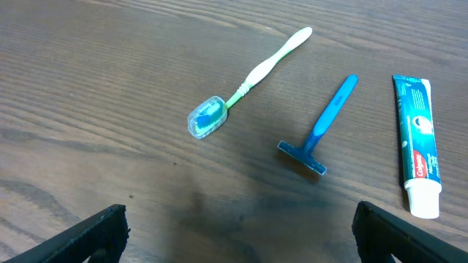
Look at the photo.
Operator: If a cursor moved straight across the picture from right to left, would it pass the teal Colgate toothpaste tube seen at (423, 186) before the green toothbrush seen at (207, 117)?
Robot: Yes.
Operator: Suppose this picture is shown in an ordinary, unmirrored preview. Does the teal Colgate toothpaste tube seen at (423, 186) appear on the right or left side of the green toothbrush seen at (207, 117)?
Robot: Right.
